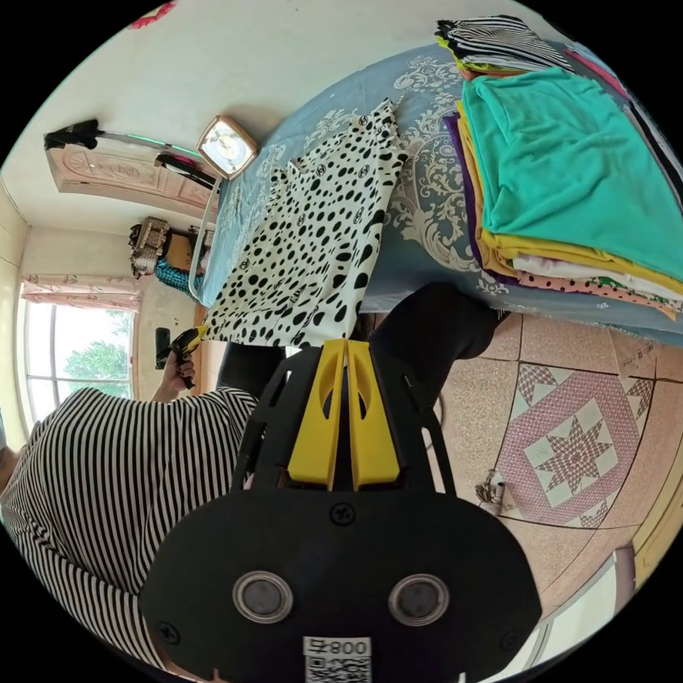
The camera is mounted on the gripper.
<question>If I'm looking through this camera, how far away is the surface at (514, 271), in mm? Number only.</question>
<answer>245</answer>
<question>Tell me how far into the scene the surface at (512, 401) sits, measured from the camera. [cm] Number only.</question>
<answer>73.1</answer>
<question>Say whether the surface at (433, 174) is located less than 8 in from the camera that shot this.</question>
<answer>No.</answer>
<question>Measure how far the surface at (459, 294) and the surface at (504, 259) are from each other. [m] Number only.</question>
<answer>0.147</answer>
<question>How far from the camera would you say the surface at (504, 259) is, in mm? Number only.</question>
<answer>241</answer>
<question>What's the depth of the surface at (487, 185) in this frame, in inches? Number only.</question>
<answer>7.8</answer>
